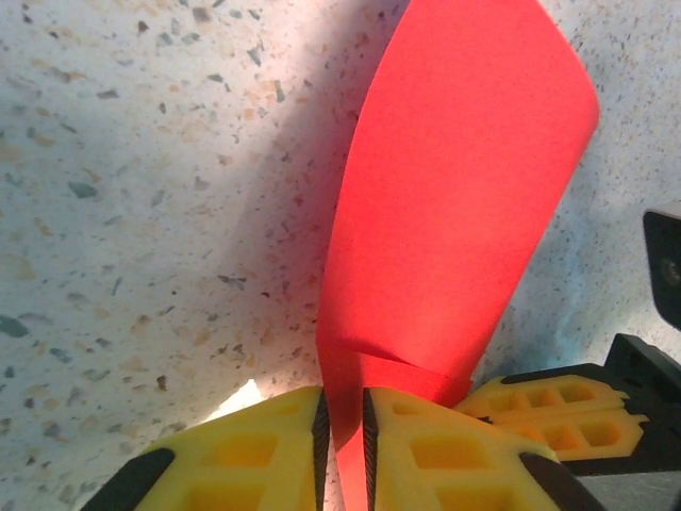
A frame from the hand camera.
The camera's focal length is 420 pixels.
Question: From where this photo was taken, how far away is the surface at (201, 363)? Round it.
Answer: Around 9cm.

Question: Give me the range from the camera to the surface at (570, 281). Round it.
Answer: Maybe 19cm.

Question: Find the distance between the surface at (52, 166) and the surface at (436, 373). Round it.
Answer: ~12cm

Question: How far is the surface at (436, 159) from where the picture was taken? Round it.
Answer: It's about 11cm away.

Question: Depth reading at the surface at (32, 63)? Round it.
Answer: Around 7cm.

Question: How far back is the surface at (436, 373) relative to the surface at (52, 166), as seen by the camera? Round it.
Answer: 6cm behind.

